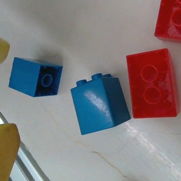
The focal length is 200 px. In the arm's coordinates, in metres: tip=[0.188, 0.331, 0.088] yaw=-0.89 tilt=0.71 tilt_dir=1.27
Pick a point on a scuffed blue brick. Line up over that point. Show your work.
Scuffed blue brick: at (100, 104)
Where the gripper would land: (147, 118)
Gap right in the picture ≈ -0.034 m
Gap up in the picture ≈ 0.009 m
Picture right, in the arm's axes = (cos(yaw), sin(yaw)) = (cos(-0.89), sin(-0.89)) = (0.629, -0.777)
Picture up, in the arm's axes = (-sin(yaw), cos(yaw)) = (0.777, 0.629)
Move = gap right · picture right + gap up · picture up = -0.034 · (0.629, -0.777) + 0.009 · (0.777, 0.629) = (-0.014, 0.032) m
New position = tip + move = (0.188, 0.331) + (-0.014, 0.032) = (0.174, 0.363) m
Distance to move = √((-0.014)² + 0.032²) = 0.035 m
Lined up before the move (within 0.02 m)? 0.035 ≥ 0.02, so no
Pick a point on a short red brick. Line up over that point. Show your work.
Short red brick: at (152, 84)
Where the gripper would land: (147, 118)
Gap right in the picture ≈ 0.005 m
Gap up in the picture ≈ 0.025 m
Picture right, in the arm's axes = (cos(yaw), sin(yaw)) = (cos(-0.89), sin(-0.89)) = (0.629, -0.777)
Picture up, in the arm's axes = (-sin(yaw), cos(yaw)) = (0.777, 0.629)
Move = gap right · picture right + gap up · picture up = 0.005 · (0.629, -0.777) + 0.025 · (0.777, 0.629) = (0.023, 0.012) m
New position = tip + move = (0.188, 0.331) + (0.023, 0.012) = (0.211, 0.343) m
Distance to move = √(0.023² + 0.012²) = 0.026 m
Lined up before the move (within 0.02 m)? 0.026 ≥ 0.02, so no
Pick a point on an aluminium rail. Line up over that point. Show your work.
Aluminium rail: at (25, 164)
Where the gripper would land: (147, 118)
Gap right in the picture ≈ -0.151 m
Gap up in the picture ≈ -0.067 m
Picture right, in the arm's axes = (cos(yaw), sin(yaw)) = (cos(-0.89), sin(-0.89)) = (0.629, -0.777)
Picture up, in the arm's axes = (-sin(yaw), cos(yaw)) = (0.777, 0.629)
Move = gap right · picture right + gap up · picture up = -0.151 · (0.629, -0.777) + (-0.067) · (0.777, 0.629) = (-0.147, 0.075) m
New position = tip + move = (0.188, 0.331) + (-0.147, 0.075) = (0.041, 0.406) m
Distance to move = √((-0.147)² + 0.075²) = 0.165 m
Lined up before the move (within 0.02 m)? 0.165 ≥ 0.02, so no
